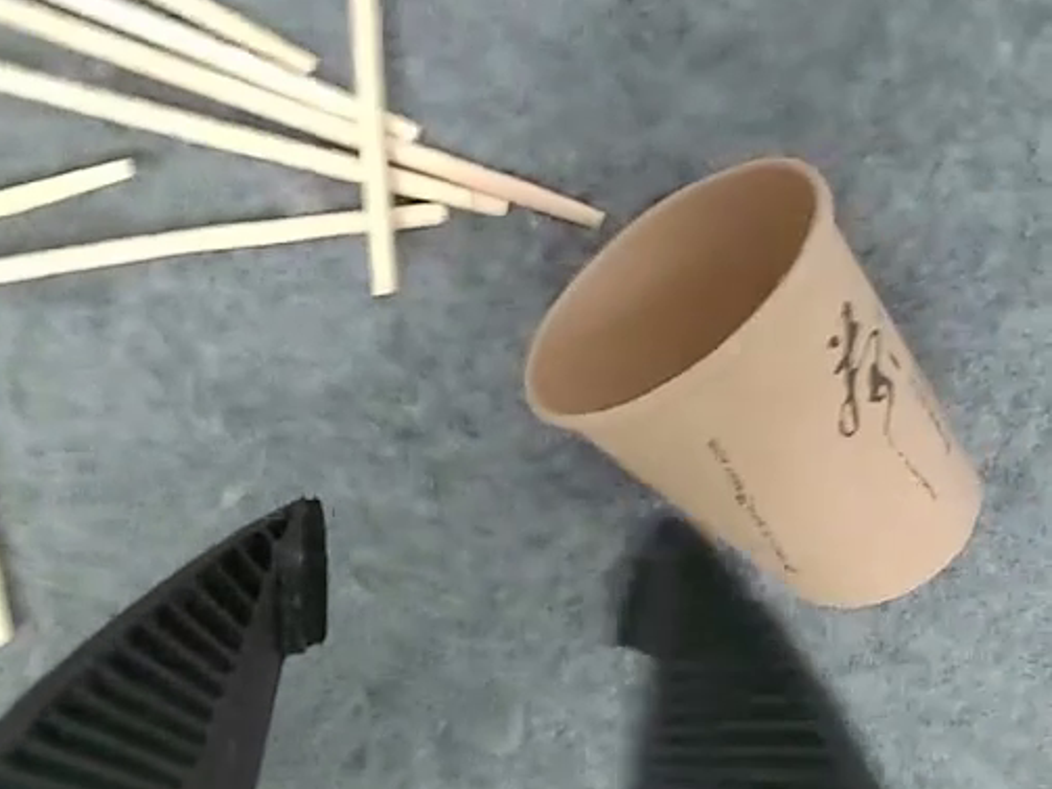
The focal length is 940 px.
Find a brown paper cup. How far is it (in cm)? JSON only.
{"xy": [724, 350], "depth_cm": 17.3}
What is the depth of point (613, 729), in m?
0.27
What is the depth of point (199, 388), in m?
0.24
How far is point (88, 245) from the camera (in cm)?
22.3
